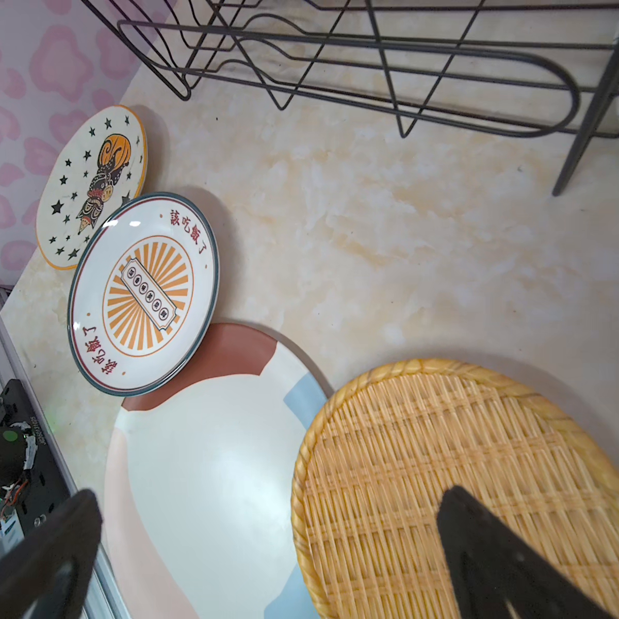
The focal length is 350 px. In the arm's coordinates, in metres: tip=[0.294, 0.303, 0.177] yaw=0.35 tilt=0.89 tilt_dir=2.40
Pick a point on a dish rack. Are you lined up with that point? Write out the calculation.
Dish rack: at (501, 67)
Spot straight below the gripper: (382, 458)
Gap right in the picture ≈ 0.109 m
Gap up in the picture ≈ 0.252 m
Picture right, in the arm's axes = (cos(yaw), sin(yaw)) = (cos(0.35), sin(0.35)) = (0.939, 0.343)
Picture up, in the arm's axes = (-sin(yaw), cos(yaw)) = (-0.343, 0.939)
Move = gap right × picture right + gap up × picture up = 0.109 × (0.939, 0.343) + 0.252 × (-0.343, 0.939) = (0.016, 0.274) m
Goal = tip + move = (0.294, 0.303) + (0.016, 0.274) = (0.310, 0.577) m
Length of the move = √(0.016² + 0.274²) = 0.274 m
Lined up (within 0.02 m)? 0.274 ≥ 0.02, so no
